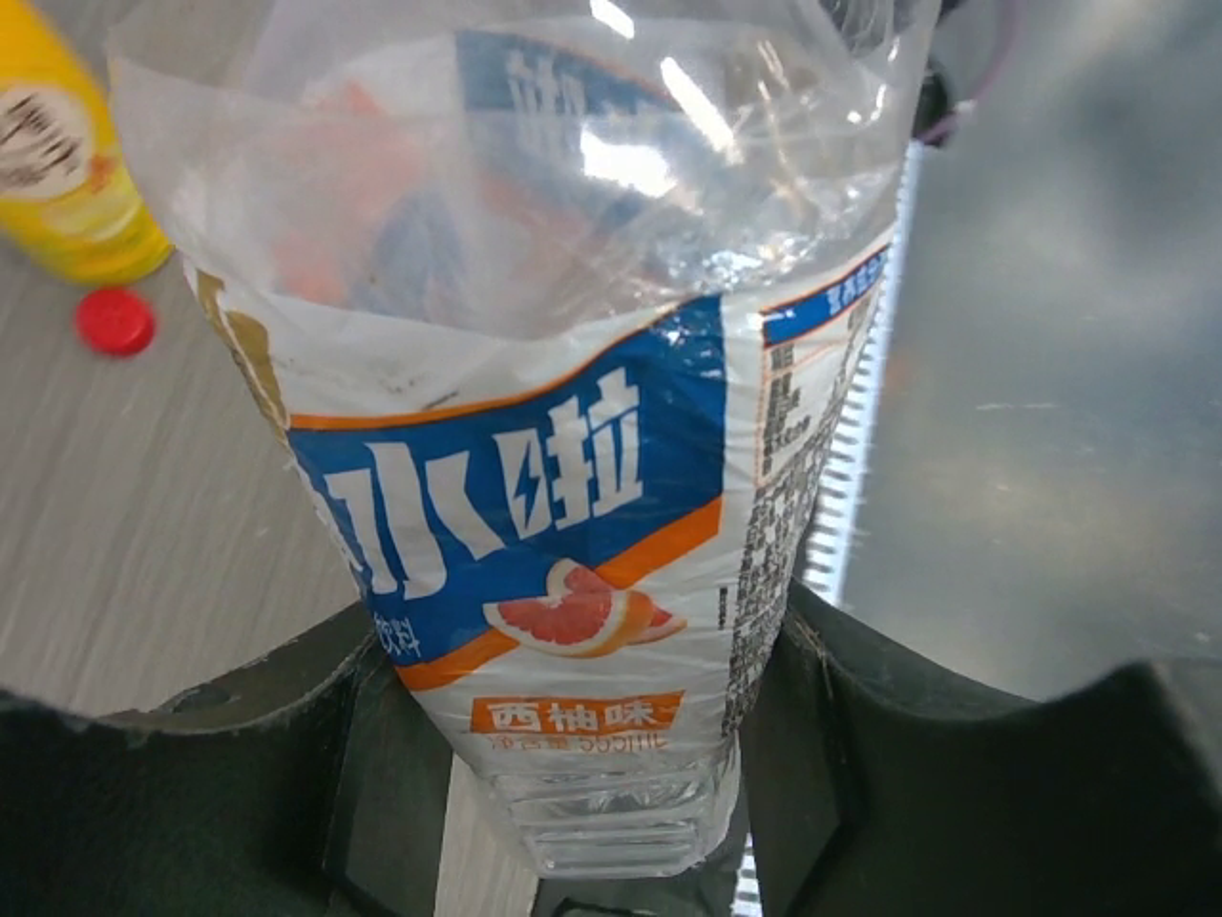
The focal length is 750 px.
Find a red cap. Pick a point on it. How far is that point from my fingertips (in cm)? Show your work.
Where the fingertips would meet: at (595, 554), depth ≈ 14.9 cm
Red cap: at (117, 323), depth ≈ 34.6 cm
Forward = object depth − fingertip depth = 34.6 − 14.9 = 19.7 cm
Right of the fingertips ≈ -22.8 cm
Down from the fingertips ≈ -8.3 cm
Straight-line distance = √(forward² + right² + down²) = √(19.7² + (-22.8)² + (-8.3)²) = 31.3 cm
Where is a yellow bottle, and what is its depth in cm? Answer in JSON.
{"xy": [73, 211], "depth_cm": 29.2}
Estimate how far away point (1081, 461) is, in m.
0.476
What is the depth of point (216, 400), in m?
0.361
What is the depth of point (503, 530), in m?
0.070
